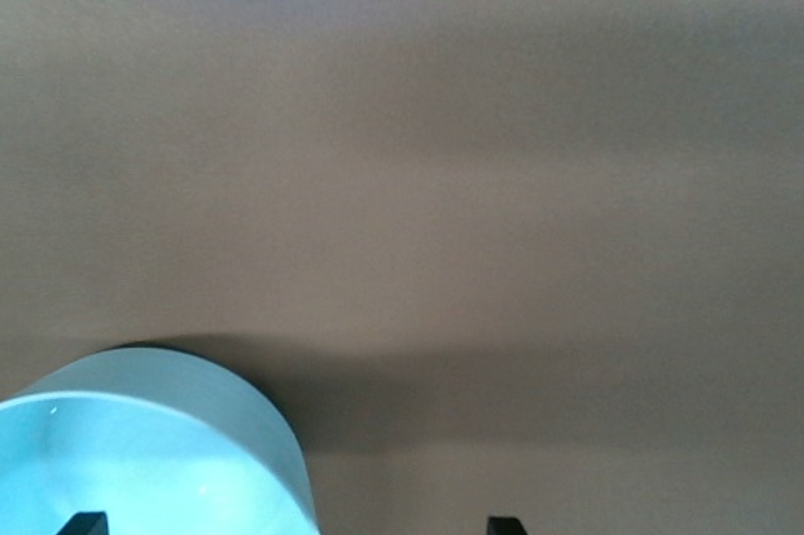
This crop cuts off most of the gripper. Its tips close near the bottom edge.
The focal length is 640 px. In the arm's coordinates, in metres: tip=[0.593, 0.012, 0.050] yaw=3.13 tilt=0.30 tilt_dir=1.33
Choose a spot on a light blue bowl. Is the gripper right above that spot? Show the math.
Light blue bowl: at (151, 436)
Where the gripper would land: (307, 505)
Gap right in the picture ≈ -0.059 m
Gap up in the picture ≈ -0.011 m, ignoring height (the point only appears above the landing spot because of the viewpoint)
Picture right, in the arm's axes = (cos(yaw), sin(yaw)) = (cos(3.13), sin(3.13)) = (-1.000, 0.012)
Picture up, in the arm's axes = (-sin(yaw), cos(yaw)) = (-0.012, -1.000)
Move = gap right × picture right + gap up × picture up = -0.059 × (-1.000, 0.012) + (-0.011) × (-0.012, -1.000) = (0.059, 0.010) m
New position = tip + move = (0.593, 0.012) + (0.059, 0.010) = (0.652, 0.022) m
Length of the move = √(0.059² + 0.010²) = 0.060 m
Lined up (within 0.02 m)? 0.060 ≥ 0.02, so no
